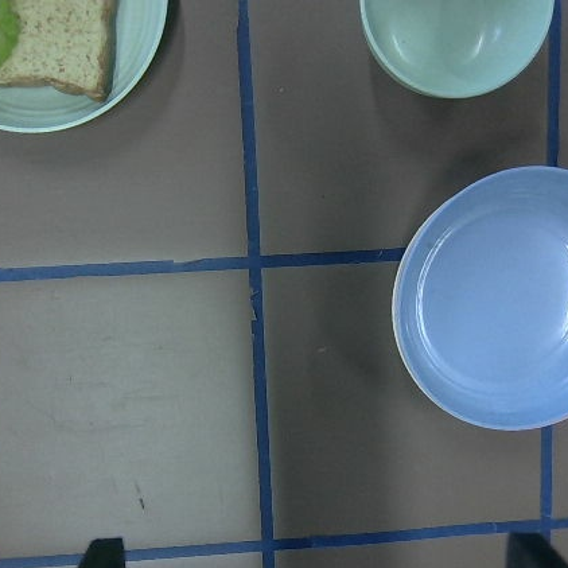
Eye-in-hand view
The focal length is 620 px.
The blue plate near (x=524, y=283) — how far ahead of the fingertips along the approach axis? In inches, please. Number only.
14.1
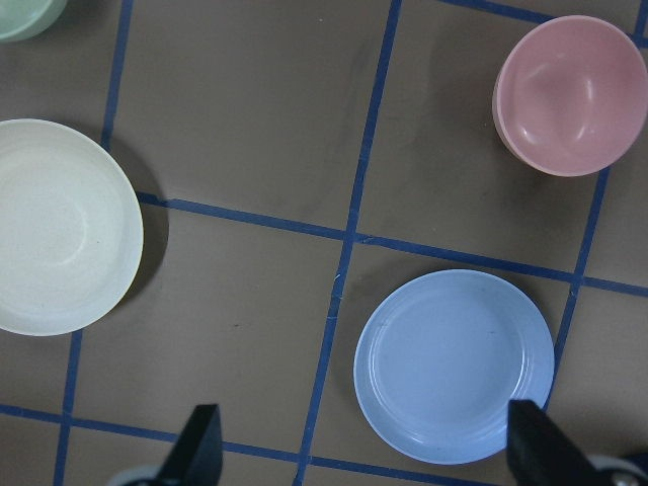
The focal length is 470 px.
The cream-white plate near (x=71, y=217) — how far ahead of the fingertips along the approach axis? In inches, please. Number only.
11.8
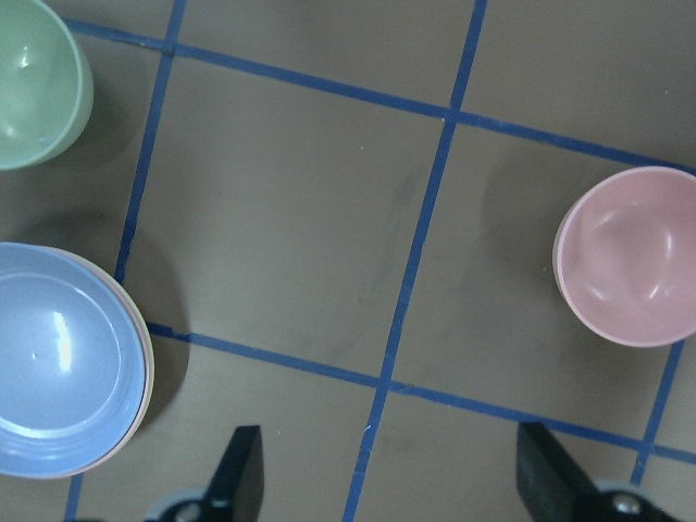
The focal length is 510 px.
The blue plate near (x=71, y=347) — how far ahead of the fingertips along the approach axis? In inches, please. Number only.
11.0
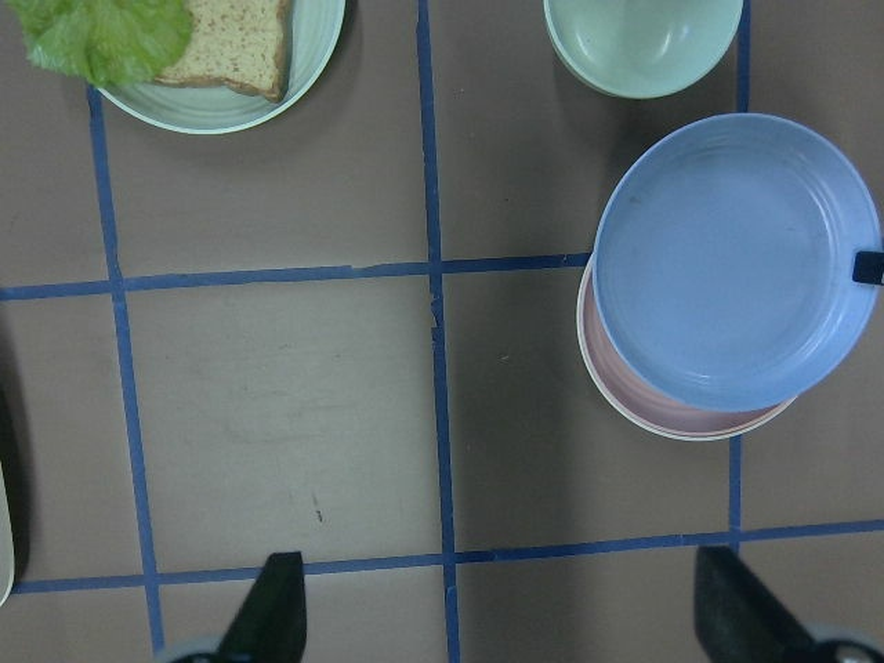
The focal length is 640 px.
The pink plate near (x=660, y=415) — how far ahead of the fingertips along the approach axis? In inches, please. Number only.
13.6
